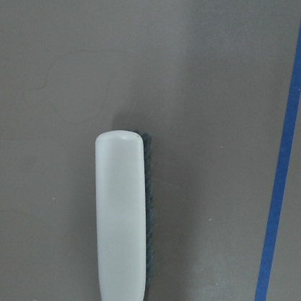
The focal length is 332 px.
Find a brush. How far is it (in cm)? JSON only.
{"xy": [120, 234], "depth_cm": 26.9}
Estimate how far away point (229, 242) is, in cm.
30.3
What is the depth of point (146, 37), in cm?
30.3
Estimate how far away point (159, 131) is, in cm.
30.5
